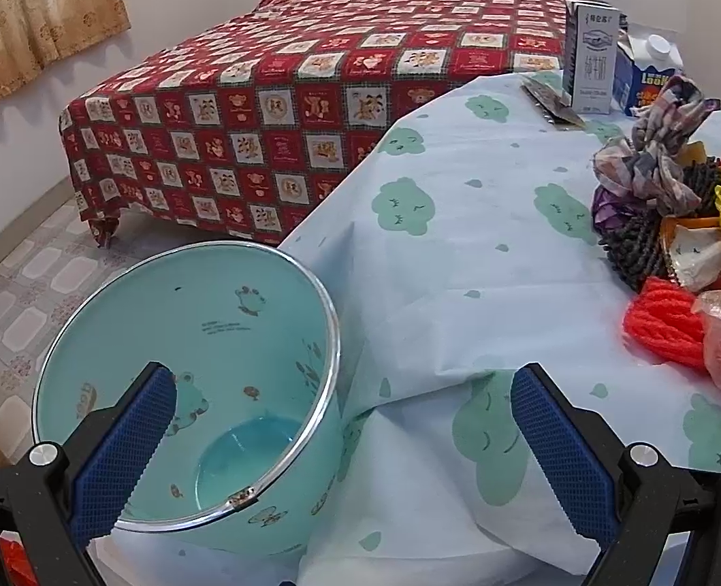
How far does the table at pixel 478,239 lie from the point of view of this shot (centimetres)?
Depth: 26.5 centimetres.

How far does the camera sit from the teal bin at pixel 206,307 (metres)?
0.355 metres.

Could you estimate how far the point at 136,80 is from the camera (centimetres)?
92.8 centimetres from the camera.

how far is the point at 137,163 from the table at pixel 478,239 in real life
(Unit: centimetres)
About 111.2 centimetres apart.

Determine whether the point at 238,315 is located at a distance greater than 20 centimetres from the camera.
Yes.

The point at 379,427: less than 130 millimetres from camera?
No.

